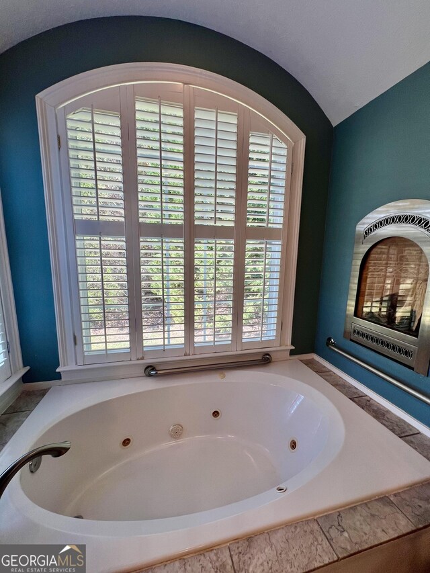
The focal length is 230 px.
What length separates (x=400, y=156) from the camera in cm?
128

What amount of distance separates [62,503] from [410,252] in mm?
2239

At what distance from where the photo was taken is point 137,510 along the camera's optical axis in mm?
1223

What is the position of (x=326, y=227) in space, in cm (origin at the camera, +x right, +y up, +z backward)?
(89, 47, -185)

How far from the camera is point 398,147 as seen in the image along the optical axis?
50.6 inches

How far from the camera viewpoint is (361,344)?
1.55 m

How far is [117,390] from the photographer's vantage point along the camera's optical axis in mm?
1485

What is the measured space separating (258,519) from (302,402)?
0.81 m

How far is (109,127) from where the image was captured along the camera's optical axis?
1336 millimetres

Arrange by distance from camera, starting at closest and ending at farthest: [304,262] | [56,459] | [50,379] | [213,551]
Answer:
[213,551] → [56,459] → [50,379] → [304,262]

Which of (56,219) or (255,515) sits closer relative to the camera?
(255,515)

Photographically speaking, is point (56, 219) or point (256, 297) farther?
point (256, 297)

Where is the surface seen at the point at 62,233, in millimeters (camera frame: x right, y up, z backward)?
(-900, 314, -1377)

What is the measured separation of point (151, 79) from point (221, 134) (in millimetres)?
488

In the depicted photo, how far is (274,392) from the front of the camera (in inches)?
63.9

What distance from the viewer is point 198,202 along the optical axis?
4.94ft

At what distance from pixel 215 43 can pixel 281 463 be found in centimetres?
263

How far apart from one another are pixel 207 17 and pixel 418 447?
2.50m

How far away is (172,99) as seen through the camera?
139cm

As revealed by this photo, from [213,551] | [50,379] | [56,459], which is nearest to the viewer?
[213,551]

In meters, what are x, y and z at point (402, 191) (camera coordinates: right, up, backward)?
(1.02, 0.52, -1.27)

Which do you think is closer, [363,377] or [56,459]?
[56,459]

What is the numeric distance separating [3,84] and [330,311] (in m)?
2.46
